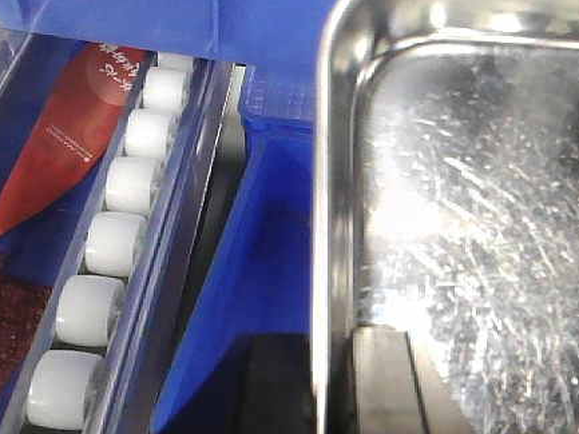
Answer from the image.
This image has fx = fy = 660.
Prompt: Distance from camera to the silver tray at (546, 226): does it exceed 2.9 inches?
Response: Yes

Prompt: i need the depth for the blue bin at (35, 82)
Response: 14.4 inches

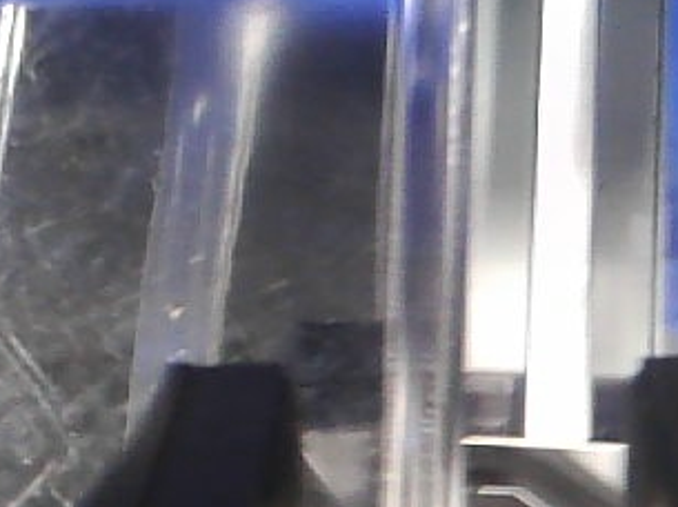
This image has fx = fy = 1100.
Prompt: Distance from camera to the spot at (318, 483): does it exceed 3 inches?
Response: Yes

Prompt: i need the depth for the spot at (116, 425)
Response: 6.9 inches

